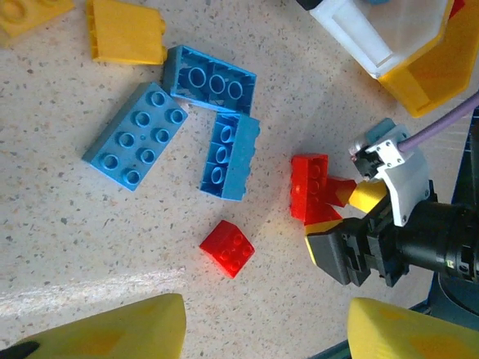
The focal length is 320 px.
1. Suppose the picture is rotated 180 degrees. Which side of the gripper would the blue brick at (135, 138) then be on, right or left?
right
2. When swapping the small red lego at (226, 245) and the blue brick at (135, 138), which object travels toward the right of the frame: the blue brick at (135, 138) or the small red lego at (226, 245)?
the blue brick
